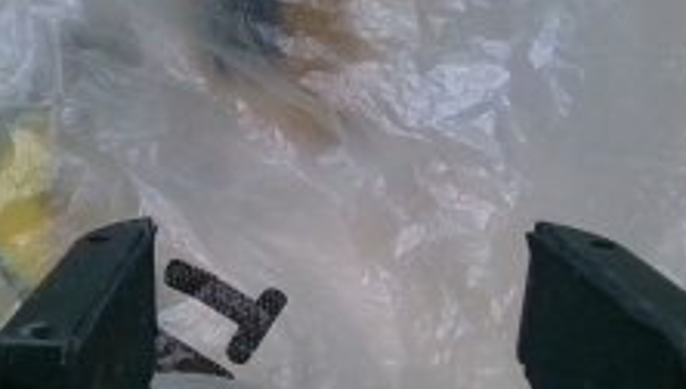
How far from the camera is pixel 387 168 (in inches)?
9.18

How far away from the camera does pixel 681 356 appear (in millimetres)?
67

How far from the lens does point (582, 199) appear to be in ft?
0.735

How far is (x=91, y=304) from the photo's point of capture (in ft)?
0.239

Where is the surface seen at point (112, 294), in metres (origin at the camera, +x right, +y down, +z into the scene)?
(-0.028, 0.012, 0.078)

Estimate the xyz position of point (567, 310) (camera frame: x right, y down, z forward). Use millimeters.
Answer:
(29, 15, 90)

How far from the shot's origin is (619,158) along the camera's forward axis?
0.233 metres

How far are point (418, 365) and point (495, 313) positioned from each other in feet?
0.094

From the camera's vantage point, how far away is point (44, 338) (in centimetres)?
6.5

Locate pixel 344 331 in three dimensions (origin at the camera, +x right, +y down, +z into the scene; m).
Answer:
(0.000, 0.040, 0.194)

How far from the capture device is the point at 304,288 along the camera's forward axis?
20.3 centimetres

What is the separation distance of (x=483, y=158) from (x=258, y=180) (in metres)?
0.077

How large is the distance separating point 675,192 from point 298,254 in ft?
0.402

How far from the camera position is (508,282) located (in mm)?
207

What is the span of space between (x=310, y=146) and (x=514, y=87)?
0.077 meters

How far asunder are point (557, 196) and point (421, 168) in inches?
1.74

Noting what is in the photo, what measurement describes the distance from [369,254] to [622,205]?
0.082 meters

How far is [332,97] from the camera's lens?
0.242 meters
